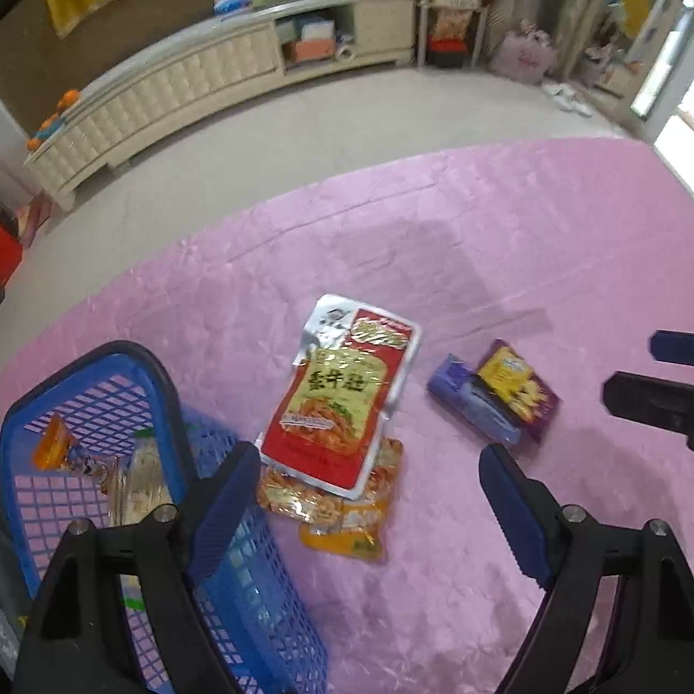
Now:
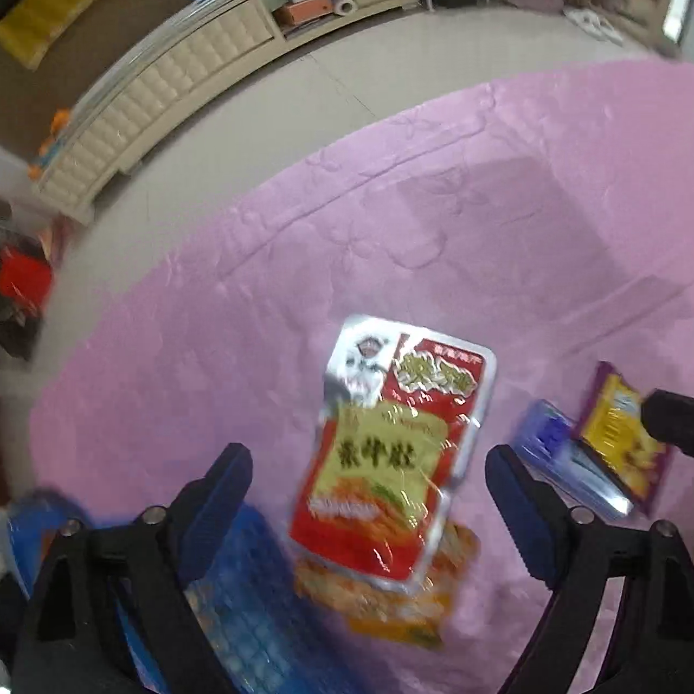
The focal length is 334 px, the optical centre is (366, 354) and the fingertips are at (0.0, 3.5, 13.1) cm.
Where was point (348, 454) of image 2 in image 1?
[315, 380]
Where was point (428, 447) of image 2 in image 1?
[372, 379]
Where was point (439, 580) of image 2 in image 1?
[377, 488]
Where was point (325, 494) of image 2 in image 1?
[295, 411]
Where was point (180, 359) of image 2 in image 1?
[187, 316]
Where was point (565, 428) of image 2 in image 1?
[466, 371]
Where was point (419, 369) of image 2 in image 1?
[369, 330]
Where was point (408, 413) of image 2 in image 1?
[360, 356]
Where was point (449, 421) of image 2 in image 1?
[388, 363]
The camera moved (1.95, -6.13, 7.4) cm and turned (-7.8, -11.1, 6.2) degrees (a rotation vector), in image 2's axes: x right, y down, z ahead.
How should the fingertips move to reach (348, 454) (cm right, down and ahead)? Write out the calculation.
In image 1: (315, 380)
Lens distortion: small
Corrected for the turn = (315, 380) rotated by (7.8, 11.1, -6.2) degrees = (381, 336)
Disparity in y = 336 - 454 = -118 px
Pixels from centre = 336 - 354 = -18 px
Depth = (focal length * move down - pixels from centre * move ahead) / disparity = (334 * (-6.13) - (-18) * 7.4) / (-118) = (-2047.42 - (-133.2)) / (-118) = -1914.22 / (-118) = 16.2 cm
Right of the camera = (x - centre x) * depth / focal length = (348 - 366) * 16.2 / 334 = -0.9 cm
Down from the camera = (y - centre y) * depth / focal length = (454 - 354) * 16.2 / 334 = 4.9 cm
From the fingertips = (right, down, depth) - fingertips = (-0.9, 4.9, 16.2) - (0.0, 3.5, 13.1) = (-0.9, 1.4, 3.1) cm
Between the fingers? no
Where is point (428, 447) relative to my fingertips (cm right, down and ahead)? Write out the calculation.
In image 1: (372, 379)
Lens distortion: small
Corrected for the turn = (372, 379) rotated by (7.8, 11.1, -6.2) degrees = (438, 329)
Disparity in y = 329 - 447 = -118 px
Pixels from centre = 329 - 354 = -25 px
Depth = (focal length * move down - pixels from centre * move ahead) / disparity = (334 * (-6.13) - (-25) * 7.4) / (-118) = (-2047.42 - (-185)) / (-118) = -1862.42 / (-118) = 15.8 cm
Right of the camera ~ 3.1 cm
Down from the camera ~ 4.6 cm
From the fingertips = (right, down, depth) - fingertips = (3.1, 4.6, 15.8) - (0.0, 3.5, 13.1) = (3.1, 1.1, 2.7) cm
Between the fingers? no
